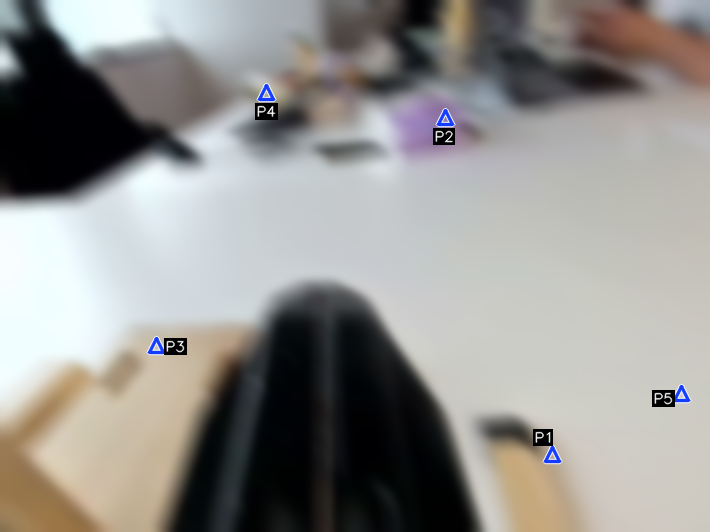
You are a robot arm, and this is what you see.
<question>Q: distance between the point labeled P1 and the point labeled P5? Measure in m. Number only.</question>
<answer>0.09</answer>
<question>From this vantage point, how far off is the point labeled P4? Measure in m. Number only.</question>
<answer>1.28</answer>
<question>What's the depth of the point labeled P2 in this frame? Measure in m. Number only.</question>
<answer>0.66</answer>
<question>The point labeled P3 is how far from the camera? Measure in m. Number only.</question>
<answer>0.31</answer>
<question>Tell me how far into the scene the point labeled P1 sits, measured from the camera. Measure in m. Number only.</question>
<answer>0.22</answer>
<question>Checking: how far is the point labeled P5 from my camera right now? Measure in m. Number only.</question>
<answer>0.25</answer>
